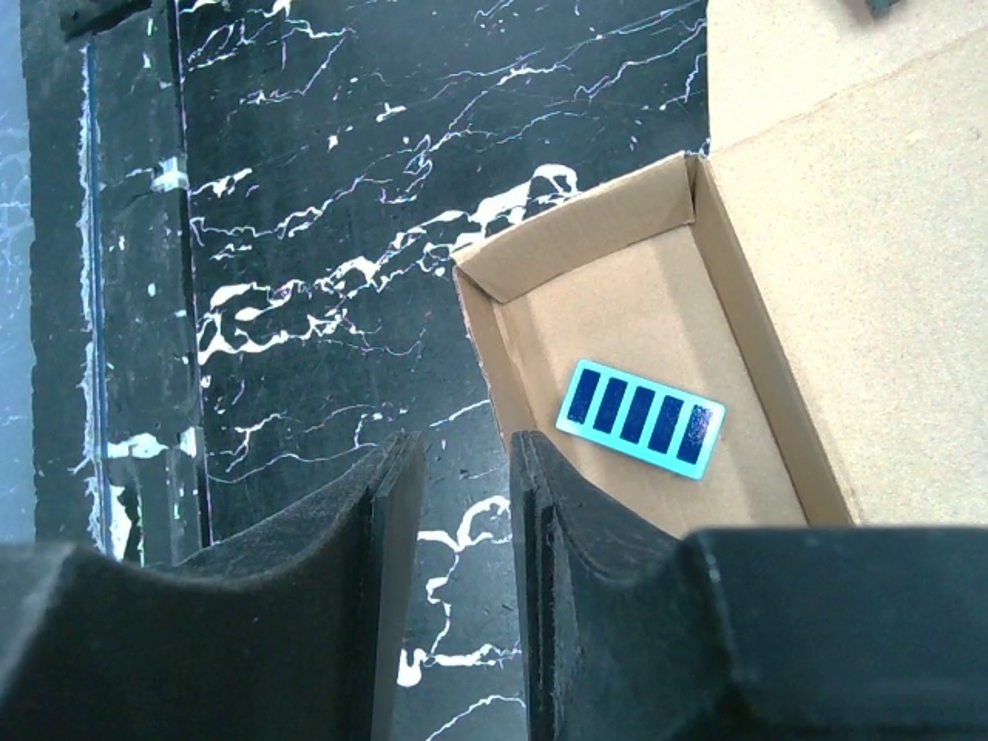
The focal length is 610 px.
<question>width of the small blue ribbed block at pixel (664, 425) less than 0.06m? Reply YES or NO.</question>
<answer>YES.</answer>
<question>the spot where the small blue ribbed block at pixel (664, 425) is: what camera-relative move (left/right, up/down, forward/back) gets the box at pixel (794, 278) there? Round it.</question>
<answer>Left by 0.03m, then down by 0.05m, then forward by 0.04m.</answer>
